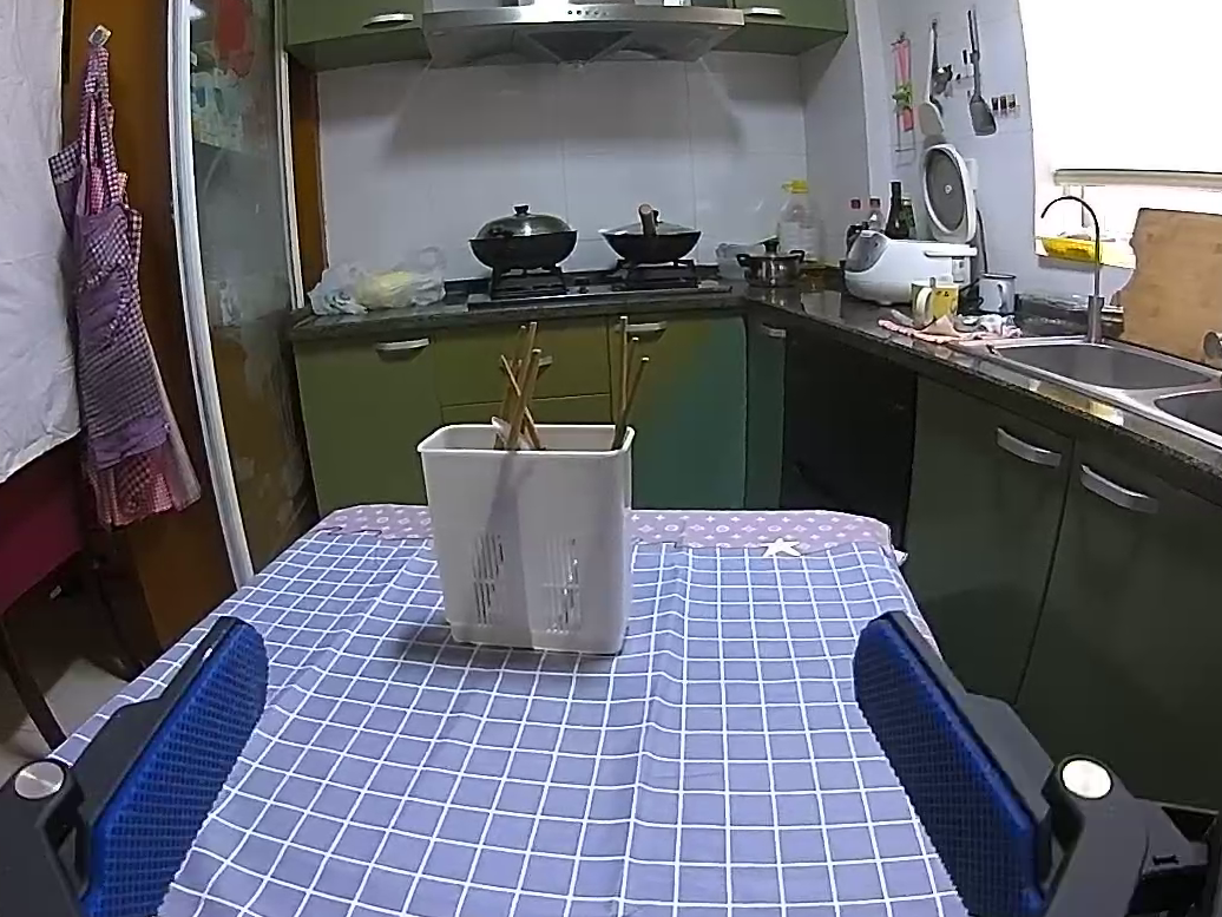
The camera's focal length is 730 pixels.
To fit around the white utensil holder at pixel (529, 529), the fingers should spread 140 millimeters.
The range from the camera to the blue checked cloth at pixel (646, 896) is 299 millimeters.
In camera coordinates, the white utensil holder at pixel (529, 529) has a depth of 494 millimeters.
